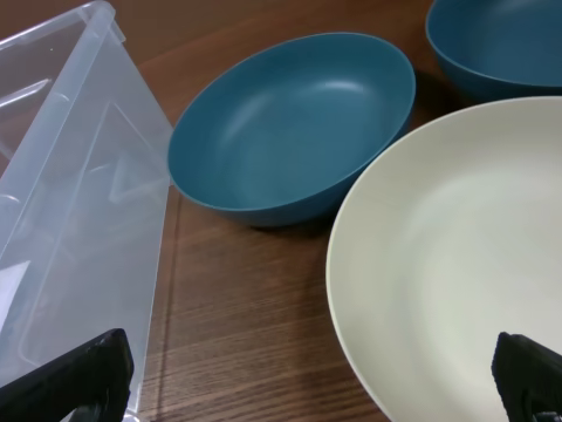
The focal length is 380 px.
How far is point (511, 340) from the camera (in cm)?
8.9
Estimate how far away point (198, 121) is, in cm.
33.7
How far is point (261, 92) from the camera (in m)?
0.367
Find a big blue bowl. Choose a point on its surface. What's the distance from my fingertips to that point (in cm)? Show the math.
Where the fingertips would meet: pixel (321, 349), depth ~ 9.5 cm
Big blue bowl: pixel (290, 123), depth ~ 35.0 cm
Forward = object depth - fingertip depth = 35.0 - 9.5 = 25.5 cm
Right of the fingertips ~ -2.8 cm
Down from the fingertips ~ -11.4 cm
Distance = sqrt(forward**2 + right**2 + down**2) = sqrt(25.5**2 + (-2.8)**2 + (-11.4)**2) = 28.1 cm
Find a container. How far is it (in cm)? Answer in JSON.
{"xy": [61, 128], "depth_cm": 20.6}
